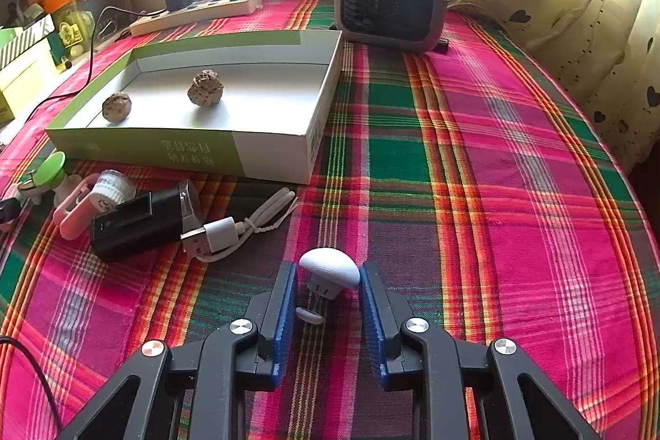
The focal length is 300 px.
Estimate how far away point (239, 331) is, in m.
0.075
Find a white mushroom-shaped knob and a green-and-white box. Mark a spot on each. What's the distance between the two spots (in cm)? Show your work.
White mushroom-shaped knob: pixel (333, 271), depth: about 11.0 cm
Green-and-white box: pixel (280, 74), depth: about 24.0 cm
Offset across the image: about 14.1 cm
Depth offset = 24.0 - 11.0 = 13.0 cm
Total distance = sqrt(offset across the image^2 + depth offset^2) = sqrt(14.1^2 + 13.0^2) = 19.2 cm
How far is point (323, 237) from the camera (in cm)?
14.3
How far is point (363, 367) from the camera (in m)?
0.103
